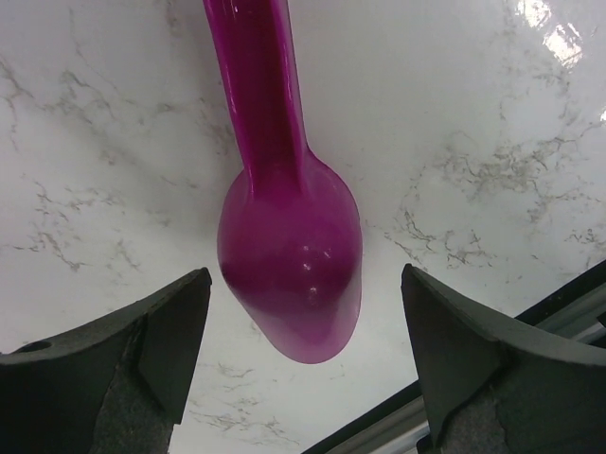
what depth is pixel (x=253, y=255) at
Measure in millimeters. approximately 127 millimeters
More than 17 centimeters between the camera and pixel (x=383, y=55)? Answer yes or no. no
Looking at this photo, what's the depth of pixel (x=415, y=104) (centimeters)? approximately 13.9 centimeters
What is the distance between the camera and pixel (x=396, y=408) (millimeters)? approximately 260 millimeters
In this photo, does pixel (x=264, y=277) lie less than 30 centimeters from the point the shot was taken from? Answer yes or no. yes
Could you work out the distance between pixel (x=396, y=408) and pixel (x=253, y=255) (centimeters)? approximately 19.5 centimeters
